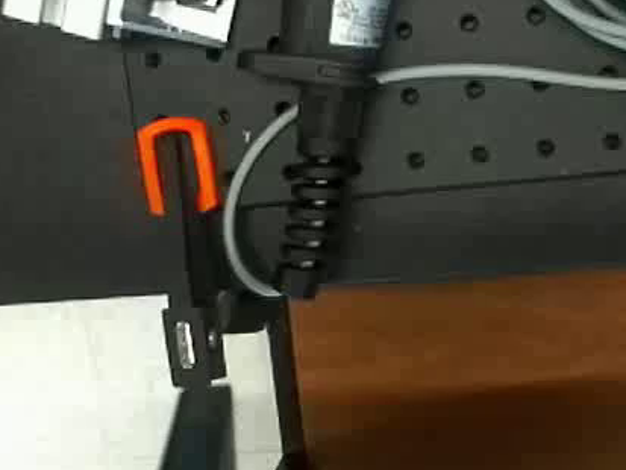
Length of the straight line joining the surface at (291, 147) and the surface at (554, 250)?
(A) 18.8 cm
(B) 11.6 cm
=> B
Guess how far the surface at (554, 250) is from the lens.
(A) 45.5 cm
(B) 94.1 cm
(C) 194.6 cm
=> A
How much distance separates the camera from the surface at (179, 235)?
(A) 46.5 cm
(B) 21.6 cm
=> A
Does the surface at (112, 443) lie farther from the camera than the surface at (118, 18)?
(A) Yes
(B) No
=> A
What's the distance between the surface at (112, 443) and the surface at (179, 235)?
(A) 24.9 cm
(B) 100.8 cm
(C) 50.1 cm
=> B
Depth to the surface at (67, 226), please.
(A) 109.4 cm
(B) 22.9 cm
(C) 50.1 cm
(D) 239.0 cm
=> C
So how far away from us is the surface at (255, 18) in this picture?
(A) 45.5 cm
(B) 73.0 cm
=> A
